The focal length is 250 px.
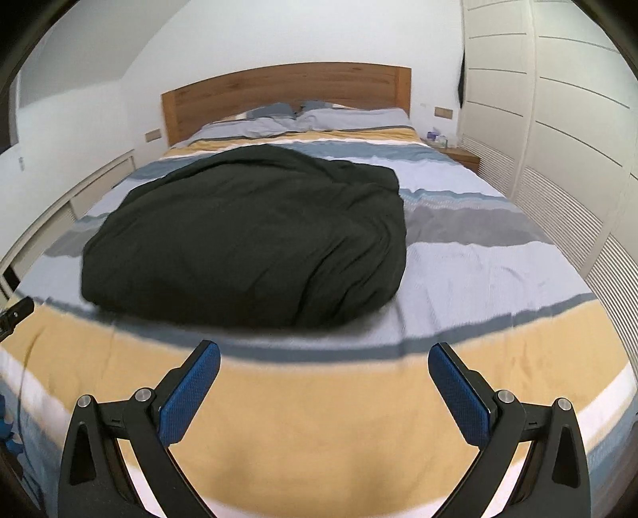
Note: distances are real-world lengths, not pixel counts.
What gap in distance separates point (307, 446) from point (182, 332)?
21.0cm

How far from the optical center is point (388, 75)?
1277mm

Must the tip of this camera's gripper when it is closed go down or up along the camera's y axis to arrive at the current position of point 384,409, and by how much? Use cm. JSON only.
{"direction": "down", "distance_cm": 9.8}

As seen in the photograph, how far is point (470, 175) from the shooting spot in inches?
30.04

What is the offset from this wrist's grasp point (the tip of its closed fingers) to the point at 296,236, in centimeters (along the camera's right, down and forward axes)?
(-2.8, -6.9, 10.0)

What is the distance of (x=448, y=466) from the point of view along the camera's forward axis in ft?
0.506

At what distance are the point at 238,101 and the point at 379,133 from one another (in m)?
1.011

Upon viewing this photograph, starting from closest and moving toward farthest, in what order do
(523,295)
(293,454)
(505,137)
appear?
(293,454), (523,295), (505,137)

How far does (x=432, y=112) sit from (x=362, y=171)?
5.736ft

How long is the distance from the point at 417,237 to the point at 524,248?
0.879 ft

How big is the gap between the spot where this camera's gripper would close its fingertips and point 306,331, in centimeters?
15.8

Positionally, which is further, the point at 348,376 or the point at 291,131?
the point at 291,131

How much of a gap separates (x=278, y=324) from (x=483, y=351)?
24.6cm

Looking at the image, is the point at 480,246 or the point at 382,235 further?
the point at 480,246

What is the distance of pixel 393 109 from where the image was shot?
129.0cm

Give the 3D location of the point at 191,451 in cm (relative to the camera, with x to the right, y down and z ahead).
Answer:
(-13.1, 17.7, 16.7)

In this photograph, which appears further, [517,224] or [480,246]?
[517,224]

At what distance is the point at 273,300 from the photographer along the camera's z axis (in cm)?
23.0

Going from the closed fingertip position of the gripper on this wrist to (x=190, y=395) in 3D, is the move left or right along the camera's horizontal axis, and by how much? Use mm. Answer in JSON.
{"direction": "left", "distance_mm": 51}

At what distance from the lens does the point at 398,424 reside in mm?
195

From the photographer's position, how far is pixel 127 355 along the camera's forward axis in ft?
0.786

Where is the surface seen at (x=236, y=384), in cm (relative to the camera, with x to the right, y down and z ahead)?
(-9.4, 12.0, 22.9)

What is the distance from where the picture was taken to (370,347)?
0.863 feet

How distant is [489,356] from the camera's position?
23.8 centimetres

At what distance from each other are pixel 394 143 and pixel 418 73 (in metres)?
0.903

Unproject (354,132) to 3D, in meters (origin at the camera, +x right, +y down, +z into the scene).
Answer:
(0.162, -0.777, 1.215)

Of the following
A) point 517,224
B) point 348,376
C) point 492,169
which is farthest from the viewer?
point 492,169
